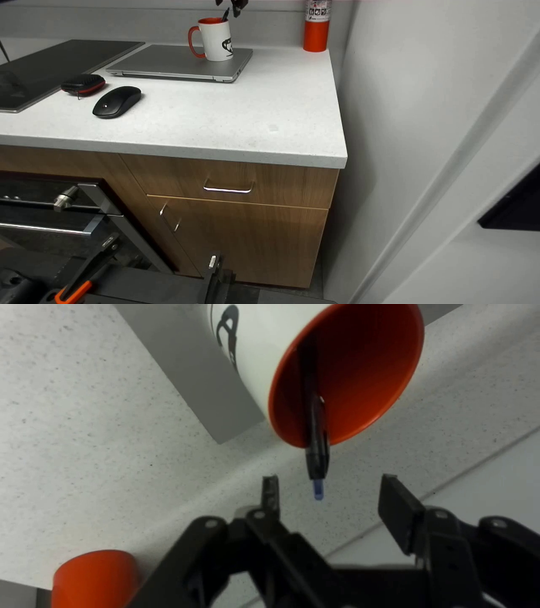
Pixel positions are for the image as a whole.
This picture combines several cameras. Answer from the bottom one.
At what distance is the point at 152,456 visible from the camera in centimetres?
27.8

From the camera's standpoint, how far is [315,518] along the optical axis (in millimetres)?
355

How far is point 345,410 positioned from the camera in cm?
17.8

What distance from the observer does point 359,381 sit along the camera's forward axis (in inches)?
6.92

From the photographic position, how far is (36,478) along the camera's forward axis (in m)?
0.246

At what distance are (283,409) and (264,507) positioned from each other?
5.4 centimetres

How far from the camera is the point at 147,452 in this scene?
0.272m

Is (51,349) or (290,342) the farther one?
(51,349)

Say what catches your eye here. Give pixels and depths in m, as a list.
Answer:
- red-and-white canister (92, 578): 0.315 m
- dark pen (317, 434): 0.159 m
- cup (257, 354): 0.136 m

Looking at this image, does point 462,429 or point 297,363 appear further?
point 462,429

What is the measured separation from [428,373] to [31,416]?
38.3 cm

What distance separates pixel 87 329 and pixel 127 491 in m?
0.153

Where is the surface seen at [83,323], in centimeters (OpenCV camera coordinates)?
(-11.4, -8.1, 18.7)

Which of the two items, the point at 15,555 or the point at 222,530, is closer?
the point at 222,530

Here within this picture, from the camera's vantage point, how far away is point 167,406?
0.249 m

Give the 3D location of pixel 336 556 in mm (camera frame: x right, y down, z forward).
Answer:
(69, 106, 330)

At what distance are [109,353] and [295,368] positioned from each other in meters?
0.127

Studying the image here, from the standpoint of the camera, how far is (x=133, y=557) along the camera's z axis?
0.366 meters
